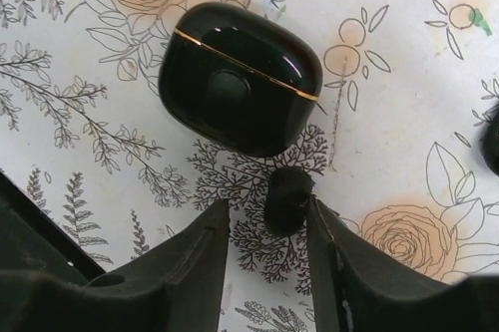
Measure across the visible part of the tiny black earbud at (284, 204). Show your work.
Physical size ≈ 2.9 cm
Edges: (277, 236), (294, 168)
Apparent size = √((294 − 277)² + (236 − 168)²) = 70 px
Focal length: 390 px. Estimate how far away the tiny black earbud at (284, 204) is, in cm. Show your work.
Distance from the camera = focal length × physical size ÷ apparent size = 390 × 2.9 ÷ 70 = 16.2 cm
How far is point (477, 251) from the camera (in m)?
0.152
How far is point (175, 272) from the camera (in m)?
0.080
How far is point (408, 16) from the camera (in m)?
0.133
